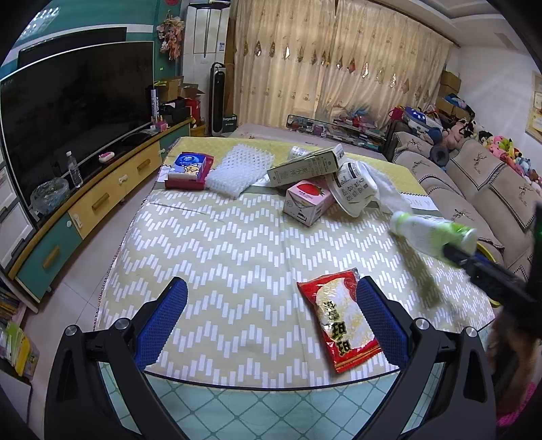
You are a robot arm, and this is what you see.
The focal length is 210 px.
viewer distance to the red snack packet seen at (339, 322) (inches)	7
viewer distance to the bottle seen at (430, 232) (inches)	9
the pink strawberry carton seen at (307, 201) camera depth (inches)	11
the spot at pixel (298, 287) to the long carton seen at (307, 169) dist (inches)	7
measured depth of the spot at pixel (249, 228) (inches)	11
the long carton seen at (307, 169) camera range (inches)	12
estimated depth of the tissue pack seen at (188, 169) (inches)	13
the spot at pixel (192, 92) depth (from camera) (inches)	74
